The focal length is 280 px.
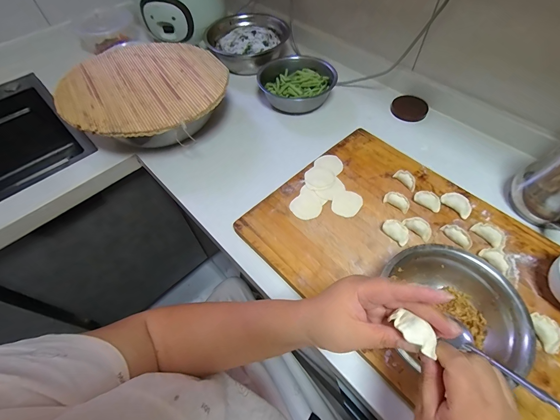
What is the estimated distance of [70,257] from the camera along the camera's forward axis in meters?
0.698

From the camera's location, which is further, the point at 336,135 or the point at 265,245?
the point at 336,135

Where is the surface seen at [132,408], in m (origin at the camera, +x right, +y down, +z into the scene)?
(-0.116, 0.156, 0.220)

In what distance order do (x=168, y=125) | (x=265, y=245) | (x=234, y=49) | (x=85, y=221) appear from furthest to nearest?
(x=234, y=49)
(x=85, y=221)
(x=168, y=125)
(x=265, y=245)

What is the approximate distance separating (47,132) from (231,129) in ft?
2.118

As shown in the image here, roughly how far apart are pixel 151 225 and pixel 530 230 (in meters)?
0.893

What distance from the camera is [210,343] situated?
30.4 cm

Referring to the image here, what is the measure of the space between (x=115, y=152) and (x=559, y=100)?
1.097 metres

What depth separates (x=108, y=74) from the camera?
0.612 metres

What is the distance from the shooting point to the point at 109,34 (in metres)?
0.876

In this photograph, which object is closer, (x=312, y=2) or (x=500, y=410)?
(x=500, y=410)

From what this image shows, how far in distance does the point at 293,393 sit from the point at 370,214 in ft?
1.358

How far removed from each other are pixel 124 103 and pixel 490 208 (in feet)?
2.352

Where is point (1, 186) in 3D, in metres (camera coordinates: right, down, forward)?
(-0.845, -0.072, 0.848)

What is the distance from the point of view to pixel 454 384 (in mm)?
215

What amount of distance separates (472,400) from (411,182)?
37.2 cm

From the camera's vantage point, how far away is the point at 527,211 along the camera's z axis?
0.497 m

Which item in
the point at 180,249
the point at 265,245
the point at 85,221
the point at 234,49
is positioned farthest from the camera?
the point at 180,249

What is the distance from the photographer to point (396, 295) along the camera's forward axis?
22.7 cm

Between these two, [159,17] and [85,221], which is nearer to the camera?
[85,221]

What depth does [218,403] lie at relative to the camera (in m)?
0.277

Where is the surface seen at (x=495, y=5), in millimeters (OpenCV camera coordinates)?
(453, -431, 588)

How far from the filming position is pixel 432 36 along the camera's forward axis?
0.619m
